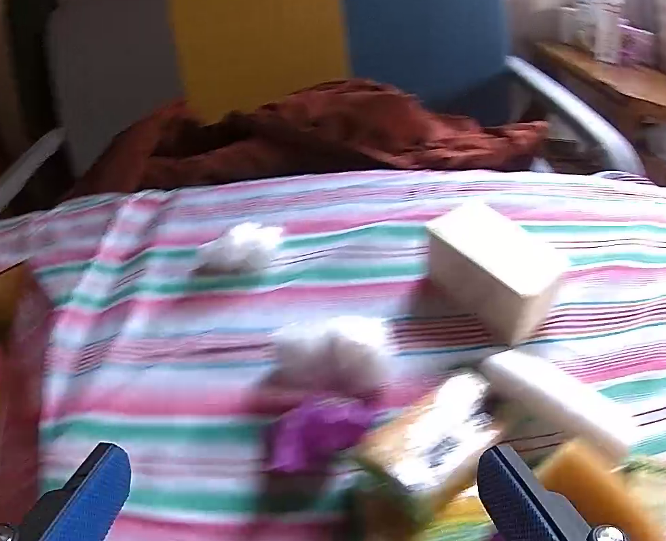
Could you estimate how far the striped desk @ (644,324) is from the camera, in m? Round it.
Estimated at 0.27 metres.

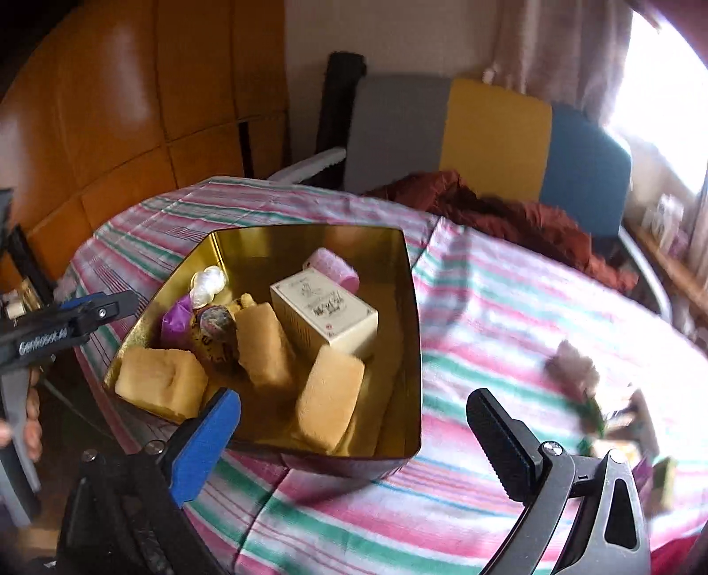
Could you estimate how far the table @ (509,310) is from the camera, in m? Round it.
Estimated at 0.31 metres.

